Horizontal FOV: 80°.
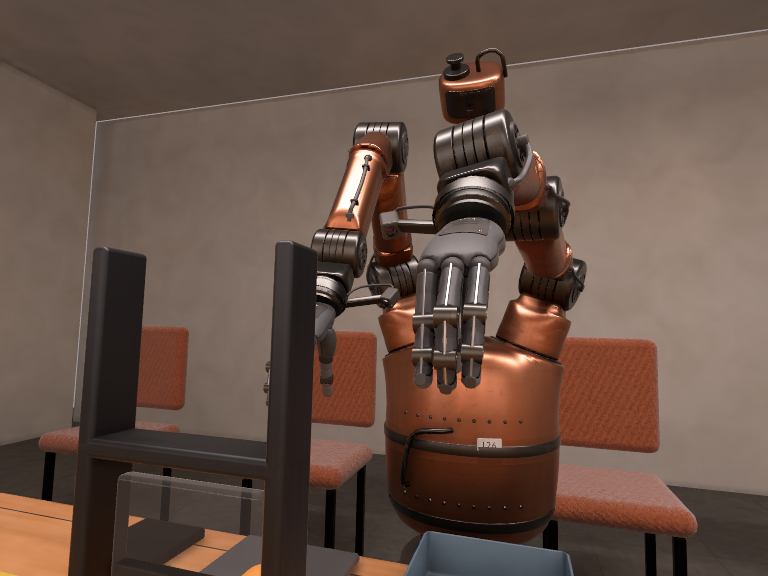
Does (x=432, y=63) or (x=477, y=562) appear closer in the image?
(x=477, y=562)

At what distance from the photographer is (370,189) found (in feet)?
2.333

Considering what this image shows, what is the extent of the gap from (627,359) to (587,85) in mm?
2648

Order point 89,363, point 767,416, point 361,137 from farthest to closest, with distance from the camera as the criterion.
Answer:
point 767,416 → point 361,137 → point 89,363

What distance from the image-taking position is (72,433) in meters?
2.223

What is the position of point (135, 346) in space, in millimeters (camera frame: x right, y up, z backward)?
(-142, -33, -261)

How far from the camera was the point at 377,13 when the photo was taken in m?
3.133

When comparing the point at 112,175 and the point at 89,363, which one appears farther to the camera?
the point at 112,175

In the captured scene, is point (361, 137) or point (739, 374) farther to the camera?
point (739, 374)

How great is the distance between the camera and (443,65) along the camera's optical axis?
3734 mm

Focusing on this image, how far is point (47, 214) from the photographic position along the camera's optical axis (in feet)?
13.756

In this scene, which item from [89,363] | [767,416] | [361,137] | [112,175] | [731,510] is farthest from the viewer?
[112,175]

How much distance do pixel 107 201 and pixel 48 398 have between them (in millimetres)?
2081

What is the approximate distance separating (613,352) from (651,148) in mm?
2303

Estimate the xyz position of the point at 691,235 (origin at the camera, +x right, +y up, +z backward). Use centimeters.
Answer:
(222.5, 38.0, -330.9)

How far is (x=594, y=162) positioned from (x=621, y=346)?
2.169 metres

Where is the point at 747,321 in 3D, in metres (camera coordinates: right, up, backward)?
(2.515, -0.232, -3.165)

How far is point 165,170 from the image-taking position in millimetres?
4739

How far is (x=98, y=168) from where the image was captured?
5007 mm

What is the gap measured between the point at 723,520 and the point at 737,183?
2245 mm

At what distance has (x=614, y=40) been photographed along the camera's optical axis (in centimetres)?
336.3

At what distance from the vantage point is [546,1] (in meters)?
2.981

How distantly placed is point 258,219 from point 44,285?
6.582 feet
